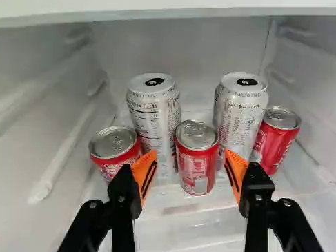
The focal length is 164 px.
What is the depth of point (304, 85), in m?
0.30
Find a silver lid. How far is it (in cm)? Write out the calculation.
Position in the image: (196, 135)
Opposite edges: (176, 135), (216, 135)
Size in pixels = 216 - 176 = 40 px
Physical size ~ 5.0 cm
Distance = focal length * physical size / size in pixels = 164 * 5.0 / 40 = 20.5 cm
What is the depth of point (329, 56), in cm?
24.7
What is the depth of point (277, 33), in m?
0.36
